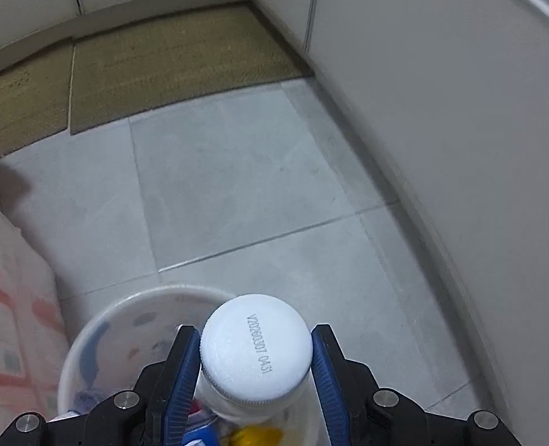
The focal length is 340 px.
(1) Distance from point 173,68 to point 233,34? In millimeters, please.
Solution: about 180 mm
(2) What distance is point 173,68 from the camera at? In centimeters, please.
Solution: about 63.3 cm
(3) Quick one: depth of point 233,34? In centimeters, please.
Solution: about 71.1 cm
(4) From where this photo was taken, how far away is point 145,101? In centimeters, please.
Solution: about 57.9 cm
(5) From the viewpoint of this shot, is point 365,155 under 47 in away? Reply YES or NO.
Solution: YES
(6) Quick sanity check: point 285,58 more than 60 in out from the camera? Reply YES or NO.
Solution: NO
